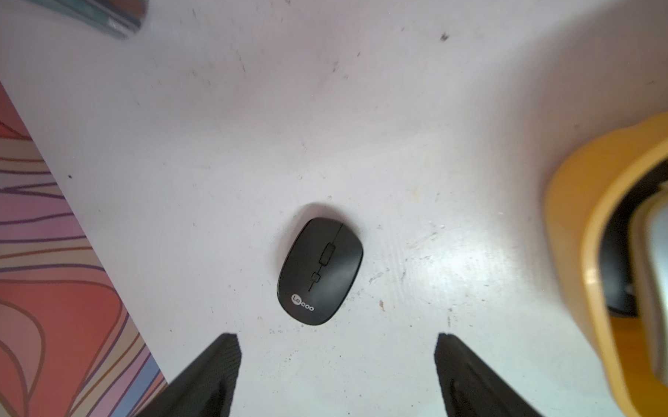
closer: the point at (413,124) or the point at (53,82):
The point at (413,124).
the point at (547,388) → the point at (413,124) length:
231 mm.
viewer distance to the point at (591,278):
116 mm.
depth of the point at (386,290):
216 mm.
